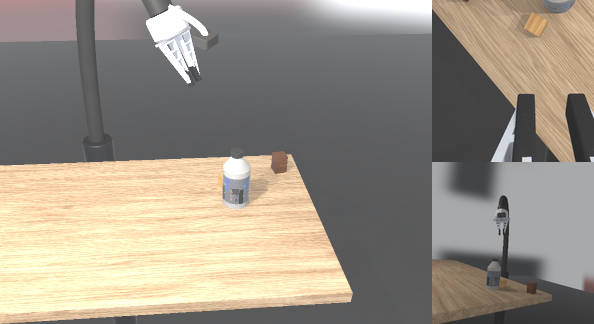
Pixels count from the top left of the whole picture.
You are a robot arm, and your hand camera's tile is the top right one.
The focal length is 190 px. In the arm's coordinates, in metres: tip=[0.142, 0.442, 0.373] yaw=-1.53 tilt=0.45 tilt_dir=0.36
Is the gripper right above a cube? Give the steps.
Cube: pixel (536, 25)
Spot straight below the gripper: (556, 58)
Offset right in the picture ≈ -0.037 m
Offset up in the picture ≈ 0.064 m
Picture right, in the arm's axes = (cos(yaw), sin(yaw)) = (cos(-1.53), sin(-1.53)) = (0.041, -0.999)
Picture up, in the arm's axes = (-sin(yaw), cos(yaw)) = (0.999, 0.041)
Move = offset right × picture right + offset up × picture up = -0.037 × (0.041, -0.999) + 0.064 × (0.999, 0.041) = (0.062, 0.040) m
Target = tip + move = (0.142, 0.442) + (0.062, 0.040) = (0.204, 0.482) m
Distance to move = √(0.062² + 0.040²) = 0.074 m
Lined up (within 0.02 m)? 0.074 ≥ 0.02, so no
